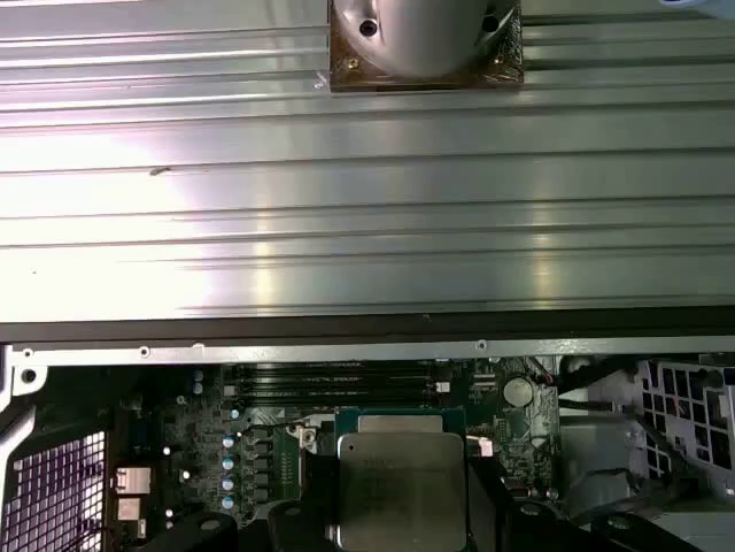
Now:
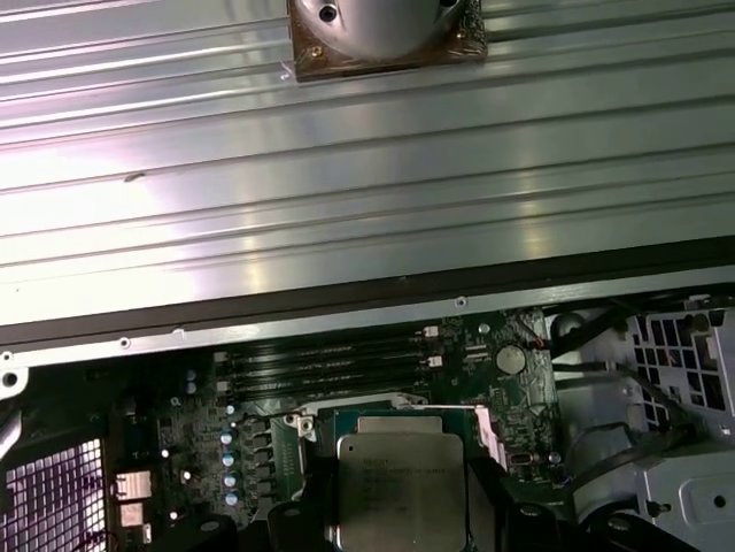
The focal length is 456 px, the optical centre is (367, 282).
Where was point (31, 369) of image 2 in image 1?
[50, 368]
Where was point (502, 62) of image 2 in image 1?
[537, 91]
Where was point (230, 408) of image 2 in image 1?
[234, 413]
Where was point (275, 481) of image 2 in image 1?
[272, 488]
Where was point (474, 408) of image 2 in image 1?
[478, 440]
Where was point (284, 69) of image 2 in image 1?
[318, 78]
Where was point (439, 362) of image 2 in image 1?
[446, 388]
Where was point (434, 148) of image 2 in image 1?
[460, 171]
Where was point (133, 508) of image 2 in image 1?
[131, 503]
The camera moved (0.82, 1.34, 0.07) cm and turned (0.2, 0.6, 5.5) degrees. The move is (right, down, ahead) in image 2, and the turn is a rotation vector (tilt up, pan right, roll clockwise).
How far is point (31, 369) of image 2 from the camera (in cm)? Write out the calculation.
Match in image 1: (50, 368)
Lens distortion: small
With the camera's turn undone = (50, 368) rotated by (-0.2, -0.6, -5.5) degrees = (53, 401)
Parallax in y = 401 − 369 = 32 px
Pixels from centre = 401 − 282 = 119 px
Depth = (focal length × move down − pixels from centre × move ahead) ÷ parallax = (456 × 1.34 − 119 × 0.07) ÷ 32 = (611.04 − 8.33) ÷ 32 = 602.71 ÷ 32 = 18.8 cm
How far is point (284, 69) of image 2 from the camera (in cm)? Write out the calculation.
Match in image 1: (318, 78)
Lens distortion: small
With the camera's turn undone = (318, 78) rotated by (-0.2, -0.6, -5.5) degrees = (294, 85)
Parallax in y = 85 − 69 = 16 px
Pixels from centre = 85 − 282 = -197 px
Depth = (focal length × move down − pixels from centre × move ahead) ÷ parallax = (456 × 1.34 − (-197) × 0.07) ÷ 16 = (611.04 − (-13.79)) ÷ 16 = 624.83 ÷ 16 = 39.1 cm
